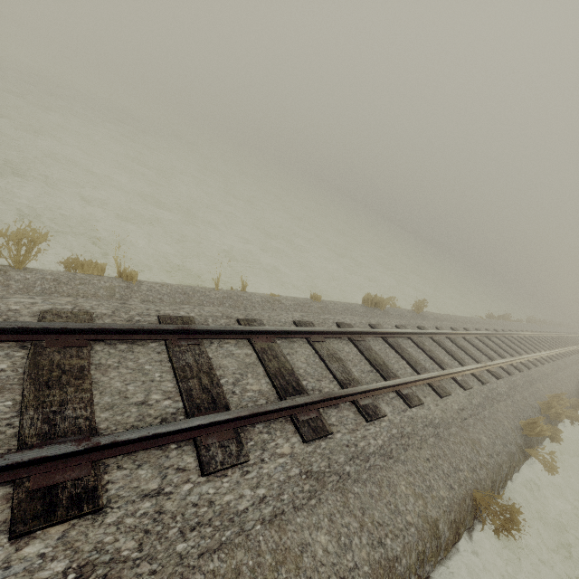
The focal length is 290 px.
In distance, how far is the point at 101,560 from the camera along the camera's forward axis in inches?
85.3

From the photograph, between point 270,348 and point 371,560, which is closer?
point 371,560

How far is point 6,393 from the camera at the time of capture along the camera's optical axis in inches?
109

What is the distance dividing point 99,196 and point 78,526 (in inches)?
407

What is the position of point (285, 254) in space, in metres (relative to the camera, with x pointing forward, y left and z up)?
(14.32, 0.20, 1.72)

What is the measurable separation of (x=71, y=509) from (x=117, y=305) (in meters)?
2.79

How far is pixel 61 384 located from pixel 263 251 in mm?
10642

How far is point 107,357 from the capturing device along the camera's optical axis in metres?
3.57

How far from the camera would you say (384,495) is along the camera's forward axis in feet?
12.8

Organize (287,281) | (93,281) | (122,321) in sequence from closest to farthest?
(122,321)
(93,281)
(287,281)

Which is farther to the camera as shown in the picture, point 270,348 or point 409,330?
point 409,330

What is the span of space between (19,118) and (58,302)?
13.8 meters

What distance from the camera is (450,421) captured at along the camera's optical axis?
6.09 metres

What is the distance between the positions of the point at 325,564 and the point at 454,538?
283 centimetres

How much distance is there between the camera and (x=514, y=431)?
7352mm

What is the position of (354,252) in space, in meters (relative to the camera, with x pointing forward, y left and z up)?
(22.27, -4.97, 2.82)

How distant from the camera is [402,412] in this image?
5414mm

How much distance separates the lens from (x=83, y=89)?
26.0 meters

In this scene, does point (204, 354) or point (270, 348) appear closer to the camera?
point (204, 354)

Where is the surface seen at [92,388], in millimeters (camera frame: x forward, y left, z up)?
(3168, 2153, -1084)

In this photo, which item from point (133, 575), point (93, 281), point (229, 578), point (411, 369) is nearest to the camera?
point (133, 575)

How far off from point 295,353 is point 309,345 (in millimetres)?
556

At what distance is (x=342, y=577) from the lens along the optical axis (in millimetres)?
2891
